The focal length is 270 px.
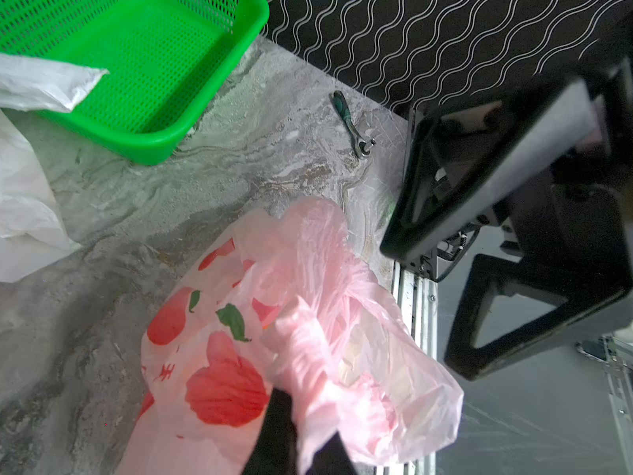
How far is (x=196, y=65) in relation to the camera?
1.465ft

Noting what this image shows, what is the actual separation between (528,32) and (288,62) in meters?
0.449

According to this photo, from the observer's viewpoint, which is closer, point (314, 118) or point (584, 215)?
point (584, 215)

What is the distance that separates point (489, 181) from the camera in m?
0.095

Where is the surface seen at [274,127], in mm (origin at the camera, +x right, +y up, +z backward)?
(-78, 189, -474)

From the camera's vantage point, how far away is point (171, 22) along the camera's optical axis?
1.499ft

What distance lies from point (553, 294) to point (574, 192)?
0.155 ft

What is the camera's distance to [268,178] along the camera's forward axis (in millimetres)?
432

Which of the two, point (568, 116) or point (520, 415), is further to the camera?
point (520, 415)

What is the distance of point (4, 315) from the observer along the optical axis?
0.846 feet

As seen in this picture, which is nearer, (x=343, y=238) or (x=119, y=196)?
(x=343, y=238)

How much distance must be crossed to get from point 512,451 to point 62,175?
0.739 m

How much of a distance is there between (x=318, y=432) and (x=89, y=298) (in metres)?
0.343

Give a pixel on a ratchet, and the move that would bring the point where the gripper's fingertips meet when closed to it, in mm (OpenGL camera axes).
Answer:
(353, 124), offset (80, 270, -455)

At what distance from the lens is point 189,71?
43.8 centimetres

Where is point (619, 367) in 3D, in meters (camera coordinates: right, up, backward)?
(0.640, -0.256, -0.609)

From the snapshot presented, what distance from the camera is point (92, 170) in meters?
0.333

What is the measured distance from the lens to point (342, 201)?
47.4cm
